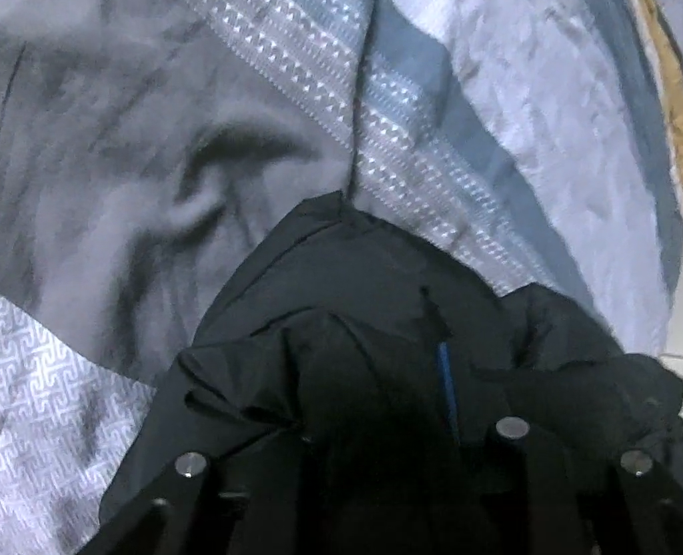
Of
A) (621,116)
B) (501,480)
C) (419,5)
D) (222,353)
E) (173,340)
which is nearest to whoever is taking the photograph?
(501,480)

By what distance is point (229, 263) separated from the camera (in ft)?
0.589

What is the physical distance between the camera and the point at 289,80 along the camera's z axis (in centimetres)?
17.7

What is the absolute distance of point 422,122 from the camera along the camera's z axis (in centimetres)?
23.3

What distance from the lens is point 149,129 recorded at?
0.141 meters

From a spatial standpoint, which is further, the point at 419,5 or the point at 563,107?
the point at 563,107

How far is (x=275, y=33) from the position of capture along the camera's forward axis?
0.169 meters

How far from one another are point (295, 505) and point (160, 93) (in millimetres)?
149

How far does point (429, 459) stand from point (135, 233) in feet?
0.432

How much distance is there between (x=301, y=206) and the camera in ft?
0.622

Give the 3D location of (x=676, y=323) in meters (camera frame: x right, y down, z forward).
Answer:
(1.418, 0.236, 1.320)

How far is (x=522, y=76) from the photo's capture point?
0.978ft

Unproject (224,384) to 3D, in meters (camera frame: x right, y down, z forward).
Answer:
(-0.038, 0.034, 0.124)

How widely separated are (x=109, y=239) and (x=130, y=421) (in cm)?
7.6

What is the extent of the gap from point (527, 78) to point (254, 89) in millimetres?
259

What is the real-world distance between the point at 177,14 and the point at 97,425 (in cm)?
17.4

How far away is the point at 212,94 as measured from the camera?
155mm

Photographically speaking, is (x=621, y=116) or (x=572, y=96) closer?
(x=572, y=96)

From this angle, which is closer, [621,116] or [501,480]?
[501,480]

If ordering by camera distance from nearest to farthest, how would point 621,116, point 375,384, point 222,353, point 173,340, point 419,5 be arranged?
point 375,384, point 222,353, point 173,340, point 419,5, point 621,116

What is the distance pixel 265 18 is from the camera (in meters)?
0.165

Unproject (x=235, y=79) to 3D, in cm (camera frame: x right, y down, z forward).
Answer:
(-5.0, -8.5, 16.2)

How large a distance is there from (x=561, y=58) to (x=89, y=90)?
0.424 m
